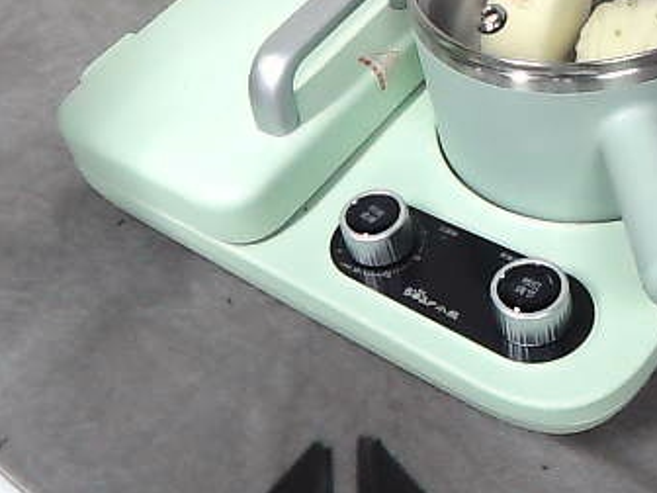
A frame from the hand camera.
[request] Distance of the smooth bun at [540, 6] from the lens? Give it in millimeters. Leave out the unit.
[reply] 387
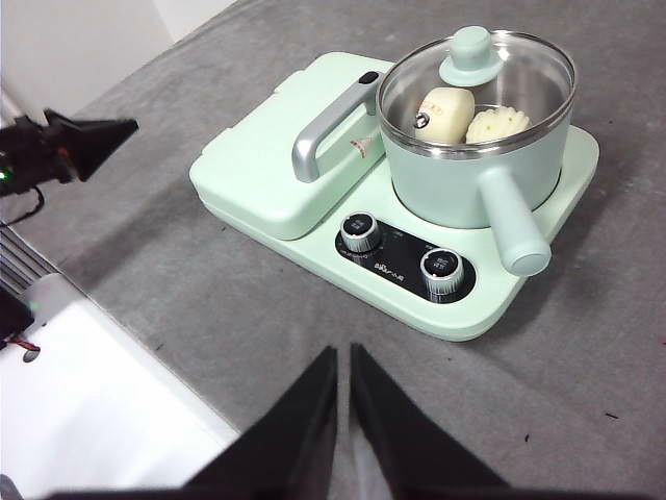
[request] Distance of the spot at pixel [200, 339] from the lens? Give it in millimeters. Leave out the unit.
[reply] 465
